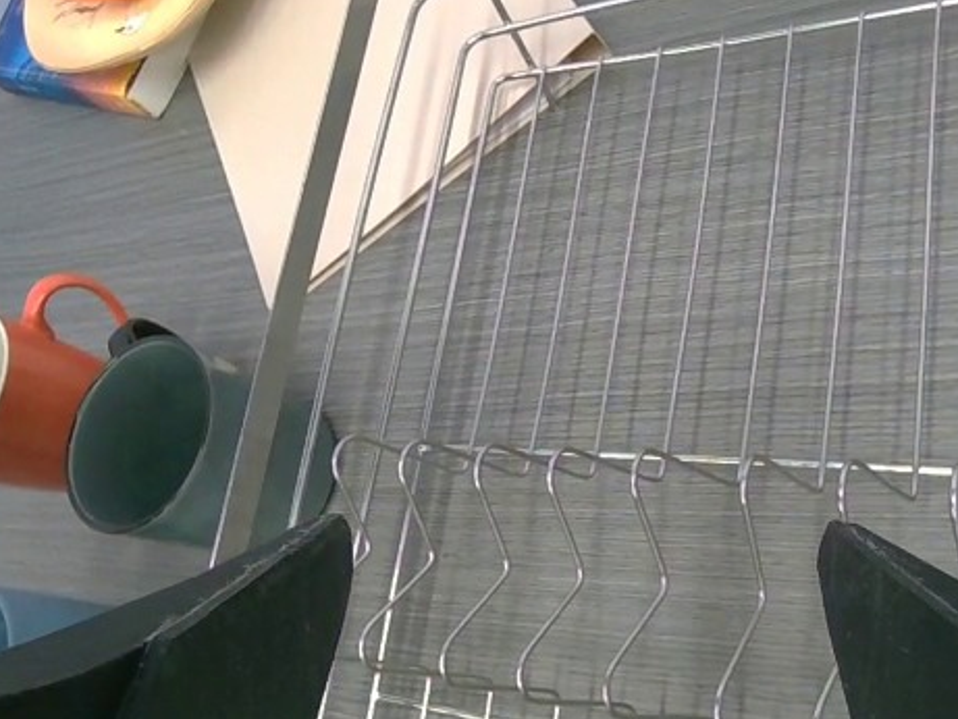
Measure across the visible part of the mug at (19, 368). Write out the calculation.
Actual span ~ 9.9 cm
Endpoints: (0, 483), (34, 286)
Span in pixels = sqrt((34 - 0)**2 + (483 - 286)**2) = 200 px
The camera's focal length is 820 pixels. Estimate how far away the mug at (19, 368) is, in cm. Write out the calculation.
Depth = focal length * actual span / span in pixels = 820 * 9.9 / 200 = 40.6 cm
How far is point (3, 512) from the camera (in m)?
0.512
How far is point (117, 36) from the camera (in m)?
0.533
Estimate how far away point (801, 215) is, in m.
0.347
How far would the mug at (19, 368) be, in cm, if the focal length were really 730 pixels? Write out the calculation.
Depth = focal length * actual span / span in pixels = 730 * 9.9 / 200 = 36.1 cm
